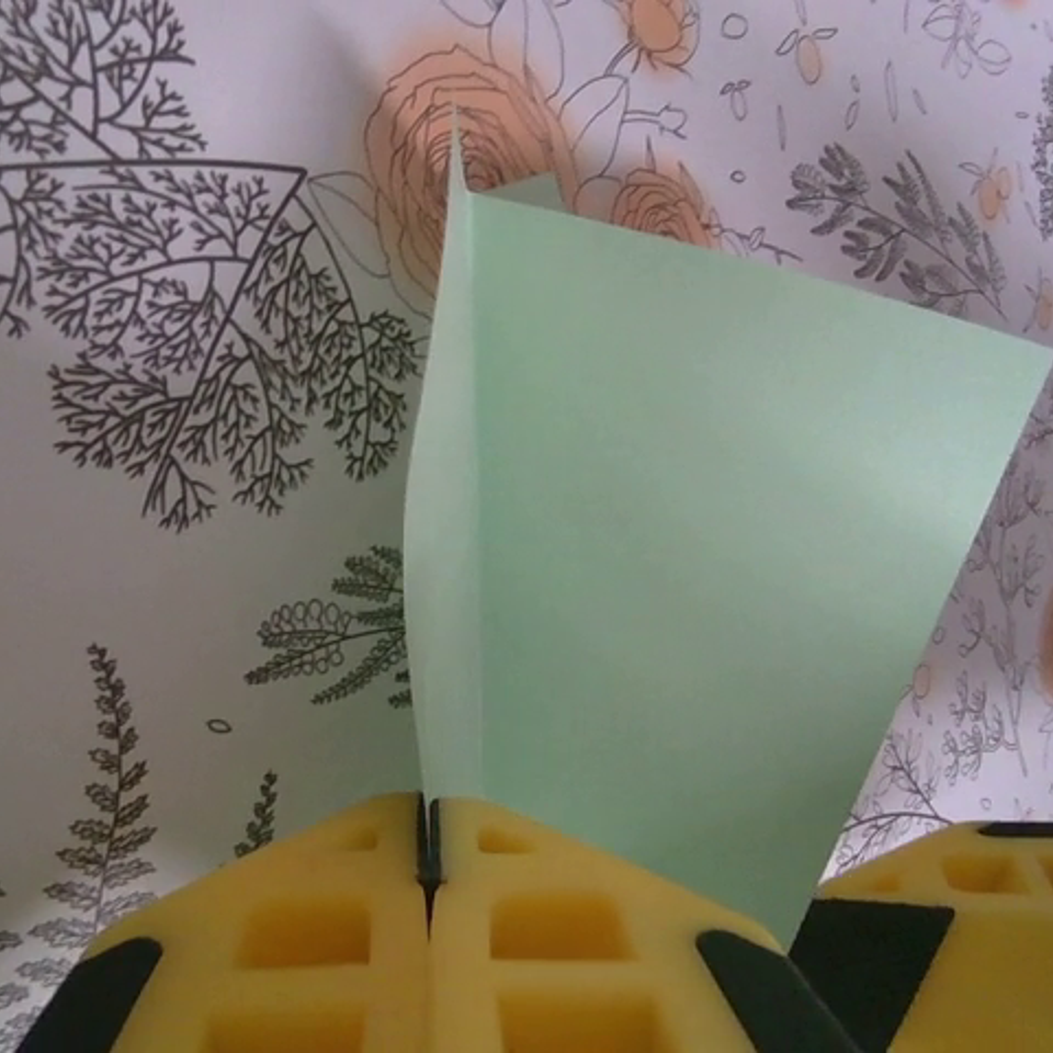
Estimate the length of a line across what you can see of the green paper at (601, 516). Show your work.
Physical size ~ 6.8 cm
Edges: (416, 440), (921, 647)
Apparent size = sqrt((921 - 416)**2 + (647 - 440)**2) = 546 px
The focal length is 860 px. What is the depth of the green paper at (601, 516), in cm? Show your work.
Distance from the camera = focal length * physical size / apparent size = 860 * 6.8 / 546 = 10.7 cm
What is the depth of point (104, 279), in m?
0.095
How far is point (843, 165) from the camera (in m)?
0.183
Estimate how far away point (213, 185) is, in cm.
10.2
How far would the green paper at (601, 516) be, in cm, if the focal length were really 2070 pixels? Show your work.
Distance from the camera = focal length * physical size / apparent size = 2070 * 6.8 / 546 = 25.8 cm
